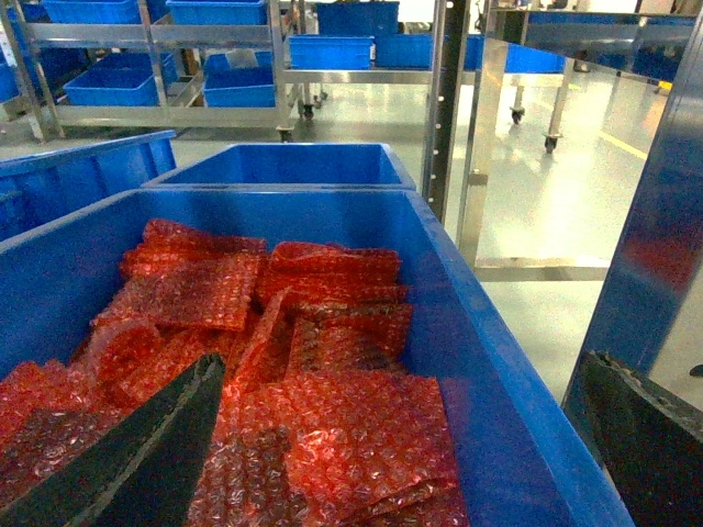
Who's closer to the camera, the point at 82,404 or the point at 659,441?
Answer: the point at 659,441
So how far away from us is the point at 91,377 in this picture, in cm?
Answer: 31.0 cm
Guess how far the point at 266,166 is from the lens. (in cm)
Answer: 98.0 cm
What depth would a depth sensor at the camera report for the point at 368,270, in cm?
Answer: 45.1 cm
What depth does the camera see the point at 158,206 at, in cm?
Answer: 51.9 cm
